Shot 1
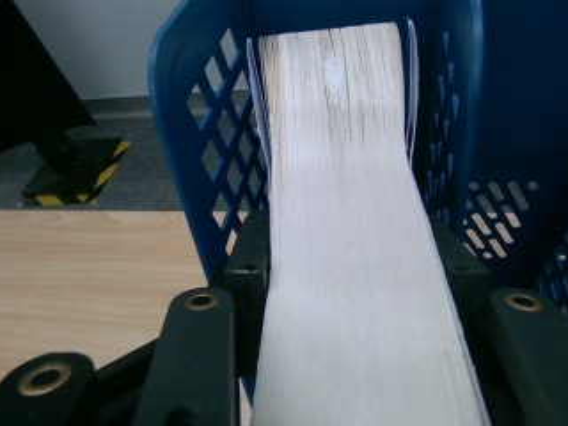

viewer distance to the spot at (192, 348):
5.9 cm.
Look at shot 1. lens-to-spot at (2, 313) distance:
41.6 cm.
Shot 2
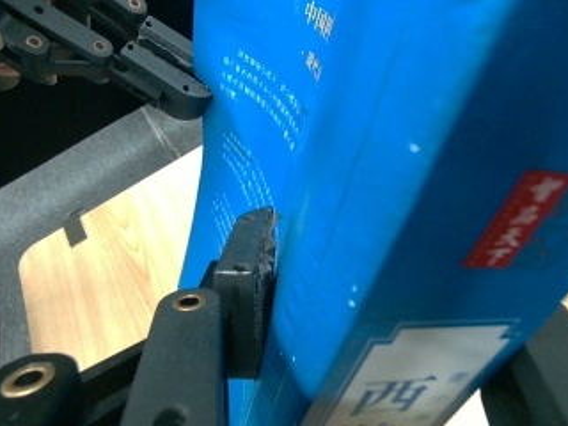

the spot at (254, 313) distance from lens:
7.5 cm.
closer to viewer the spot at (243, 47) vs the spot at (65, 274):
The spot at (243, 47).
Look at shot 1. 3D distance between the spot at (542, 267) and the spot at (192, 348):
26.3 cm.
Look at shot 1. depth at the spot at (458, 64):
10.5 cm.
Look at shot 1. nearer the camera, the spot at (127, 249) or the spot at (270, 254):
The spot at (270, 254).
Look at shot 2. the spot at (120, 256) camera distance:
43.1 cm.
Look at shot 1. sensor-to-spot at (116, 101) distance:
165.6 cm.
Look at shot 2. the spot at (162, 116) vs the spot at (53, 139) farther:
The spot at (162, 116).
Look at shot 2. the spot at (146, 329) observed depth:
37.0 cm.
